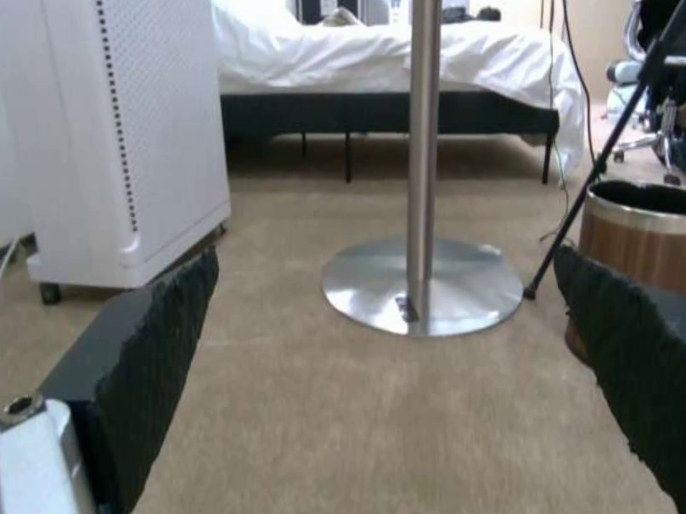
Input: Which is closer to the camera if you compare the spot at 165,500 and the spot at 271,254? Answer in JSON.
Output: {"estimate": "spot at 165,500"}
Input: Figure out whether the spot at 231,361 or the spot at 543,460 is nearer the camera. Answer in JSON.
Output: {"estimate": "spot at 543,460"}
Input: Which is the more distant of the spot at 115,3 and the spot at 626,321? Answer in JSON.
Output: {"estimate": "spot at 115,3"}
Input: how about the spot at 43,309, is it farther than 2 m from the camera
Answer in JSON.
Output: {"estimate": false}
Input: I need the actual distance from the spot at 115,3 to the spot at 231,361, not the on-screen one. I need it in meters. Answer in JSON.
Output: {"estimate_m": 0.678}
